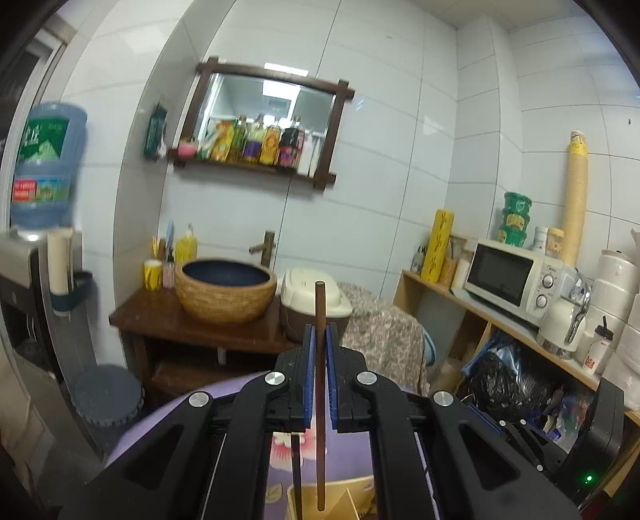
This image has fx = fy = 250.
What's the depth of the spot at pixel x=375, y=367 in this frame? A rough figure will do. roughly 77 centimeters
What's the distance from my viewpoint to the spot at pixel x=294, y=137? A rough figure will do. roughly 89 centimeters
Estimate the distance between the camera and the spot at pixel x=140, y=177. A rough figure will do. roughly 66 centimeters
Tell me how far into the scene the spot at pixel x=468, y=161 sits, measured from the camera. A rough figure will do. roughly 108 centimeters
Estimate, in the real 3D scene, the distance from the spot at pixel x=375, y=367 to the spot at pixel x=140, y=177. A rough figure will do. roughly 107 centimeters
